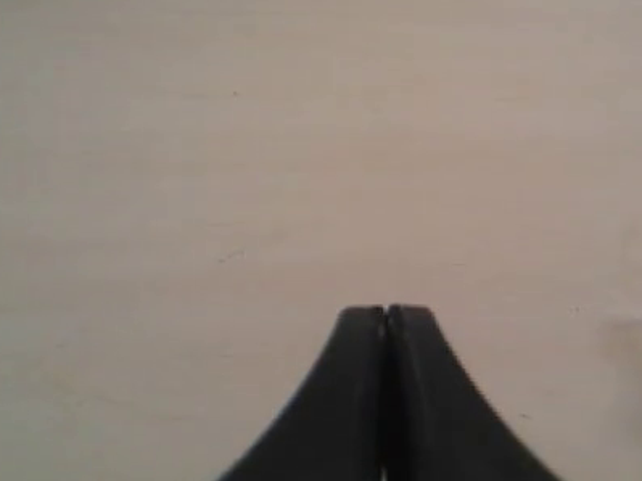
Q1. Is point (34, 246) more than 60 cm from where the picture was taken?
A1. no

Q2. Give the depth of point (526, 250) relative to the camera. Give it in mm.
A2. roughly 395 mm

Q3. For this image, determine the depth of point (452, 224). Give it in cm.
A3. roughly 40.8 cm

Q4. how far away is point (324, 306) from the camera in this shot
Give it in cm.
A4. roughly 36.6 cm

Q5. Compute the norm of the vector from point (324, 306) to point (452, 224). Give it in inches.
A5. roughly 3.4 in

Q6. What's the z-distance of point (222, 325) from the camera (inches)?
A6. roughly 14.0 in

